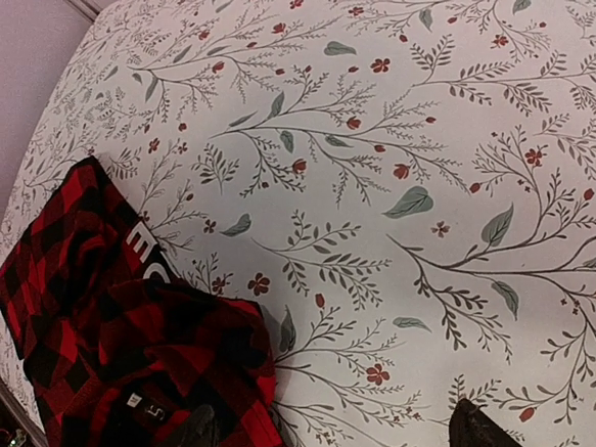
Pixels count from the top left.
Laterally, the cloth near (74, 309) lies away from the gripper tips by 255 mm left.
Depth-wise, along the approach, the cloth near (74, 309) lies in front of the fingers by 165 mm.
